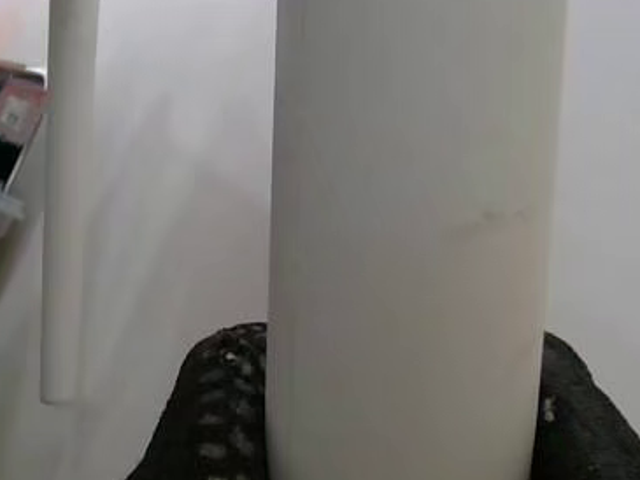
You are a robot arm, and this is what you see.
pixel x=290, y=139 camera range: 6.8 centimeters.
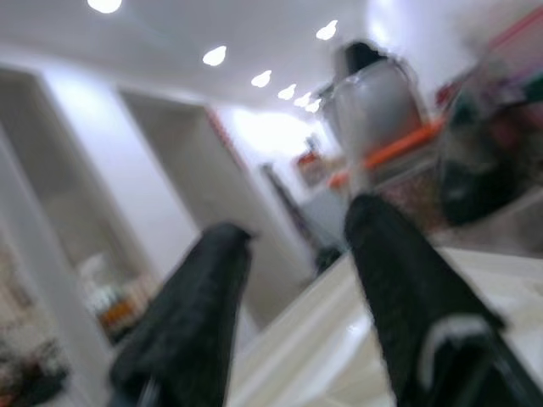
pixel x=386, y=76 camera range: 101.3 centimeters.
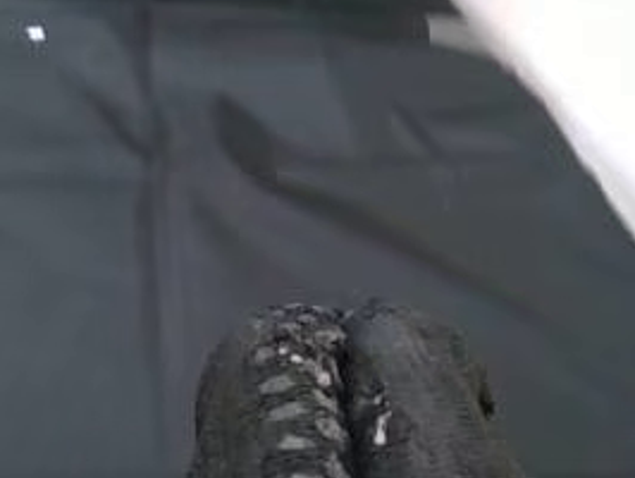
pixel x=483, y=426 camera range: 7.5 centimeters.
